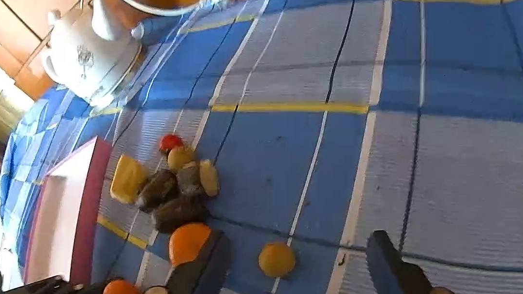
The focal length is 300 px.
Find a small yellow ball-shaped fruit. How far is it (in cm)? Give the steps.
Pixel: (278, 258)
Edge pixels: (258, 259), (295, 259)
Apparent size = 295 - 258 = 37 px
True size ≈ 2.4 cm
Distance = focal length · true size / apparent size = 300 · 2.4 / 37 = 19.5 cm
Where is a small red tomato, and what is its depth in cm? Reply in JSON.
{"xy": [168, 142], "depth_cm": 27.4}
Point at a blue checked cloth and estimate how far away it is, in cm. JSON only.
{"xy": [501, 118], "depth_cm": 17.8}
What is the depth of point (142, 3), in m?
0.481
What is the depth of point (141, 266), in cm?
23.4
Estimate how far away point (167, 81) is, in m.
0.363
